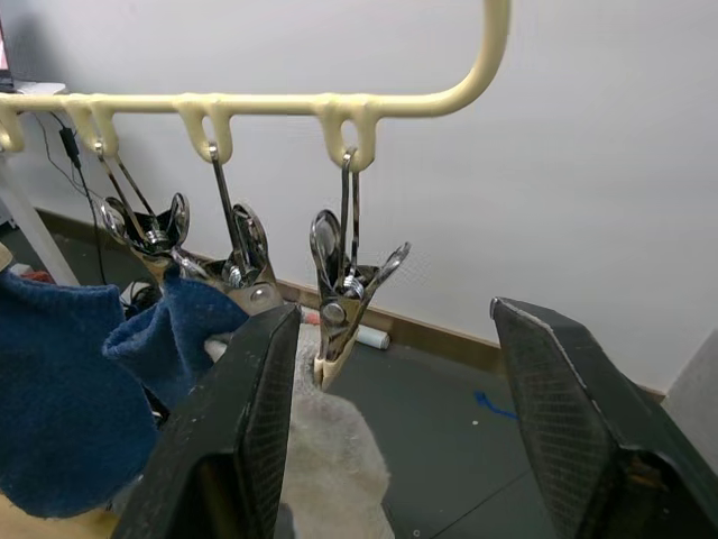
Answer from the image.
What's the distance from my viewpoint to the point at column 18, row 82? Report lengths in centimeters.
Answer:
99.8 centimeters
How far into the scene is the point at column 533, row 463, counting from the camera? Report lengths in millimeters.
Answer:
83 millimeters
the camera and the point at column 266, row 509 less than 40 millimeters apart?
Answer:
no
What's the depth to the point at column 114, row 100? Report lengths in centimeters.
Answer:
17.5 centimeters
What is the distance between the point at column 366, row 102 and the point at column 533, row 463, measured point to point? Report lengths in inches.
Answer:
4.3 inches
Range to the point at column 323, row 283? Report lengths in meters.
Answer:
0.183 meters
